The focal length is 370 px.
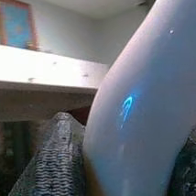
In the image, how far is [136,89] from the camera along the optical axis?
77 millimetres

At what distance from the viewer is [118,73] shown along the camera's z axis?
0.08m

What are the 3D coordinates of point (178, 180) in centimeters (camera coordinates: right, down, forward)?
(1.5, 1.6, 7.2)

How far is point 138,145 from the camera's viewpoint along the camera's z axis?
7.5cm

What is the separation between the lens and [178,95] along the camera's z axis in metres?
0.07

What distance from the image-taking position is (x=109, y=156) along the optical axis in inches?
3.03

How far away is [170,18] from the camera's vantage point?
0.08 metres

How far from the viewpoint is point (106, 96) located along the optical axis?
81 mm

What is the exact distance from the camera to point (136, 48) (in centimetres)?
8.3

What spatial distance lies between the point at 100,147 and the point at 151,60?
0.02 meters

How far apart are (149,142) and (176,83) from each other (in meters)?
0.01

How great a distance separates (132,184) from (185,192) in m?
0.01

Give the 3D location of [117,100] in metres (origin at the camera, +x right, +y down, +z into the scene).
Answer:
(0.004, 0.001, 0.078)

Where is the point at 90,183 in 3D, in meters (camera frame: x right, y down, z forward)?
(-0.002, 0.018, 0.080)

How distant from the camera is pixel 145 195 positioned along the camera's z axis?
7.4cm
